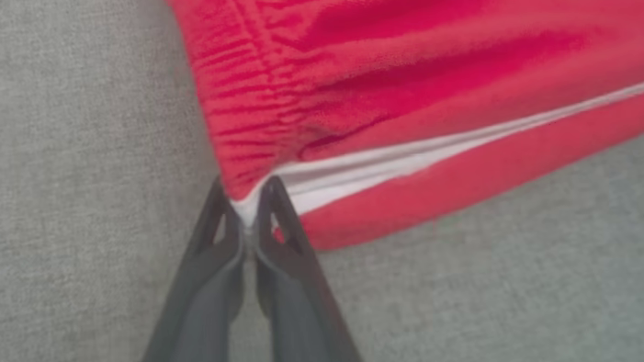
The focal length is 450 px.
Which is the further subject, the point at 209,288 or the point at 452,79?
the point at 452,79

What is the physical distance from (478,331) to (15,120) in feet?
0.480

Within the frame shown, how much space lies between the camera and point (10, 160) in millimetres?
121

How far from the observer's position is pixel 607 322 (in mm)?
146

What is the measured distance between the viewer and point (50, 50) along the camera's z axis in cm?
13.6

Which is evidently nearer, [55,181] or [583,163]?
[55,181]

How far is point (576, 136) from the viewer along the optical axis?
151mm

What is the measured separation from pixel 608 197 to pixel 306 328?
0.130m

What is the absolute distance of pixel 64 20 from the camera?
141mm

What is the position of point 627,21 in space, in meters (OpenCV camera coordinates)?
(0.104, -0.054, 0.162)

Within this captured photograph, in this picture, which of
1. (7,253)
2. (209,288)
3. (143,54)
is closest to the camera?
(209,288)

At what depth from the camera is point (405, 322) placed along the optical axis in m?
0.131

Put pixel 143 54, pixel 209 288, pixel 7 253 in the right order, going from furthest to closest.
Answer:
pixel 143 54 > pixel 7 253 > pixel 209 288

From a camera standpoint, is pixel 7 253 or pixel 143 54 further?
pixel 143 54

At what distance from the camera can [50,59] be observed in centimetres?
13.4

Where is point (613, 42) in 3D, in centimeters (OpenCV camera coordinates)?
(9.5, -4.6, 15.7)

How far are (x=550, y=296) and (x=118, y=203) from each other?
12.5 cm

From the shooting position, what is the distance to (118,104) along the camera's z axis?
0.133 m

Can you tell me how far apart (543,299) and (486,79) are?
6.5cm

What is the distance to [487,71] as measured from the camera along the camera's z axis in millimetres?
141

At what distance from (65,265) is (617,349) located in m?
0.155

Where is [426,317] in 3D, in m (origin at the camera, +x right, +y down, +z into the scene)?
(0.027, 0.036, 0.133)
